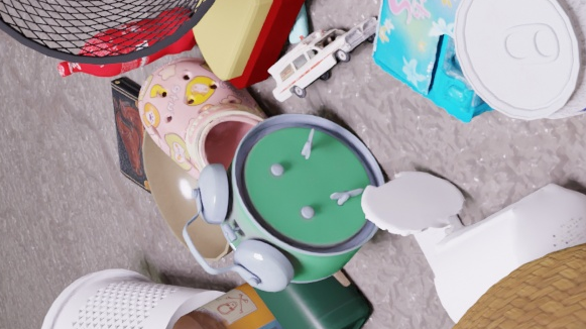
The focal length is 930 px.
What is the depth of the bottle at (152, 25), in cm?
84.5
